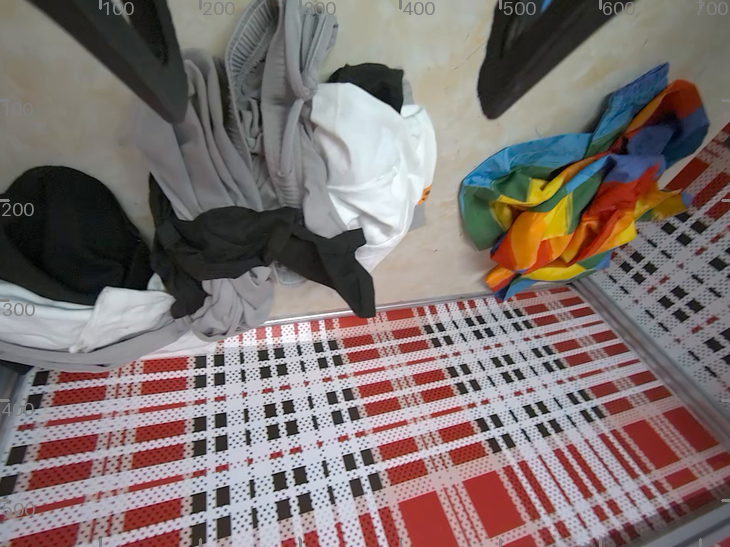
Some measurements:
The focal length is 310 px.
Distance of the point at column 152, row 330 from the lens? Roughly 14.8 inches from the viewpoint.
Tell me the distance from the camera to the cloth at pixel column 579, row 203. Close to 20.1 inches.
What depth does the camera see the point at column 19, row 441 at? Looks like 14.6 inches.
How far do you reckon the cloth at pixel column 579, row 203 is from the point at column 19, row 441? Best guess: 33.6 inches.
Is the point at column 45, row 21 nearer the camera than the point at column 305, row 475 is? Yes.
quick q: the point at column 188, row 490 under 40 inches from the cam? Yes.
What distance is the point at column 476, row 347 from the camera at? I'd estimate 28.2 inches.
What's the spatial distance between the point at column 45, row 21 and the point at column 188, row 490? Close to 19.5 inches.
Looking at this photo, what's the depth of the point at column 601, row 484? 22.3 inches from the camera.
